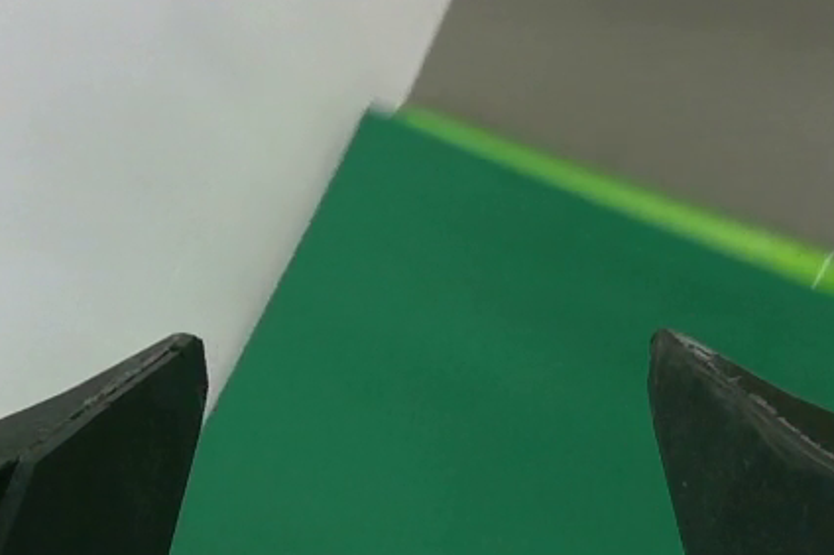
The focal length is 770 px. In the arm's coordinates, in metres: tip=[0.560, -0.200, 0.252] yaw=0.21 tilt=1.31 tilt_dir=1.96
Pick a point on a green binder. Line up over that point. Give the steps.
Green binder: at (427, 520)
Where the gripper would land: (661, 445)
Error right in the picture ≈ -0.094 m
Error up in the picture ≈ -0.022 m
Picture right, in the arm's axes = (cos(yaw), sin(yaw)) = (cos(0.21), sin(0.21)) = (0.978, 0.208)
Picture up, in the arm's axes = (-sin(yaw), cos(yaw)) = (-0.208, 0.978)
Move = error right * picture right + error up * picture up = -0.094 * (0.978, 0.208) + (-0.022) * (-0.208, 0.978) = (-0.087, -0.041) m
New position = tip + move = (0.560, -0.200) + (-0.087, -0.041) = (0.473, -0.241) m
Length of the move = sqrt((-0.087)^2 + (-0.041)^2) = 0.096 m
Lined up before the move (within 0.02 m)? 0.096 >= 0.02, so no
